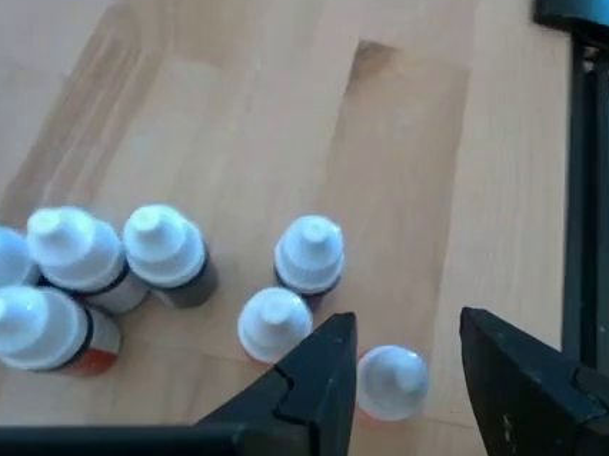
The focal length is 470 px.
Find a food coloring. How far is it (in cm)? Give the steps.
Pixel: (89, 270)
Endpoints: (68, 292), (106, 223)
Apparent span = √((106 − 68)² + (292 − 223)²) = 79 px
True span ≈ 1.8 cm
Depth = focal length × true span / apparent span = 470 × 1.8 / 79 = 10.7 cm
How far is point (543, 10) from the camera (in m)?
0.20
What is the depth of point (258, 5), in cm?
18.5
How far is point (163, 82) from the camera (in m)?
0.17
